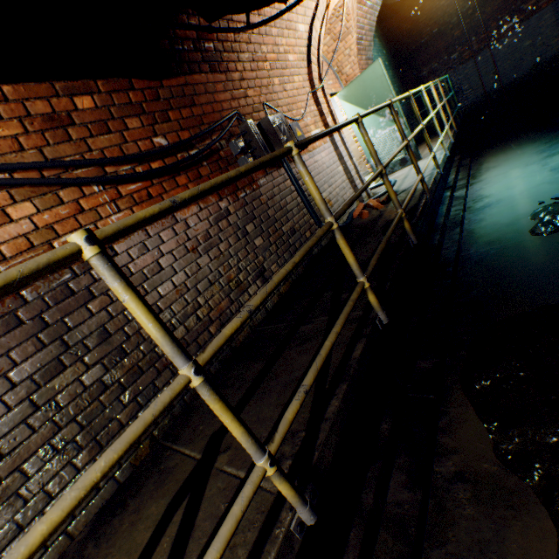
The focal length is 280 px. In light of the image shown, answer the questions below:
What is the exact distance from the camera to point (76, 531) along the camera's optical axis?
1.67 m

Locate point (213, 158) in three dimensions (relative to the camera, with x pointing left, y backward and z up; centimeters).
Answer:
(71, -301, 130)

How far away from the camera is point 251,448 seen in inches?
39.4

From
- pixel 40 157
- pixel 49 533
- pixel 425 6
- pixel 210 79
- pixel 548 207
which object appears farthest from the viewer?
pixel 425 6

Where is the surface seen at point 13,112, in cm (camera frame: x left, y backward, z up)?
(169, -178, 107)

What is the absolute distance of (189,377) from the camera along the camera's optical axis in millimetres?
900

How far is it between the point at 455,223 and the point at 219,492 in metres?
4.89

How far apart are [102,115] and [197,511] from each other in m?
2.74

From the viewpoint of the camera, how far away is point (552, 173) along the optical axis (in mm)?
4469

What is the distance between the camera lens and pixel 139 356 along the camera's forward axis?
2.11 meters

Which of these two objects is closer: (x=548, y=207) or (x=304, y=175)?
(x=304, y=175)

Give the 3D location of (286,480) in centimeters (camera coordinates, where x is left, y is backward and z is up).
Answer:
(-3, -107, -77)

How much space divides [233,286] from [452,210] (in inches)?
174

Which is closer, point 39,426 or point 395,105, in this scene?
point 39,426

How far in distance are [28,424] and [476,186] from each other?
292 inches

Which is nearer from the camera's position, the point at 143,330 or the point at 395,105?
the point at 143,330

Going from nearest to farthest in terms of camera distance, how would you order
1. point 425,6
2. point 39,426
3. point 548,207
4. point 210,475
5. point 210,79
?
point 210,475, point 39,426, point 210,79, point 548,207, point 425,6

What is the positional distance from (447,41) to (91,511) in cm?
1430

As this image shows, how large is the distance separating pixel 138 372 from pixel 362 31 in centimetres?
823

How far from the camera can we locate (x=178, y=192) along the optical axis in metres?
2.63

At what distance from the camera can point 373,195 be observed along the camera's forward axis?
555 centimetres

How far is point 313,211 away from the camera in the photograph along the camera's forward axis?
4.03 m

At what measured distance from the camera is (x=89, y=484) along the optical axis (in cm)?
67
